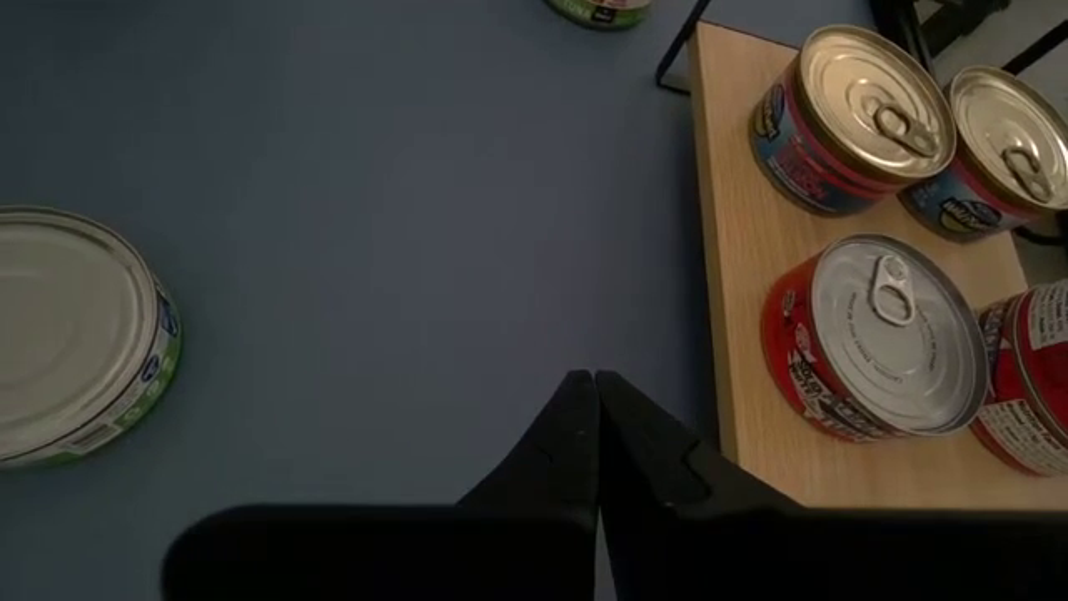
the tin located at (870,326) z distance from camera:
8.5 inches
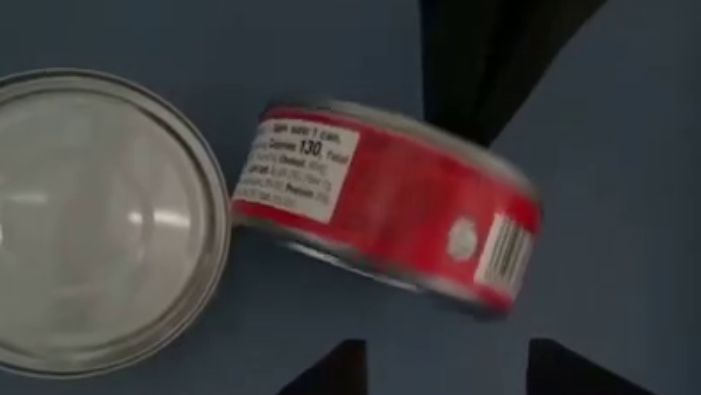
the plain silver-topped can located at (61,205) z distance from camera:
6.2 inches
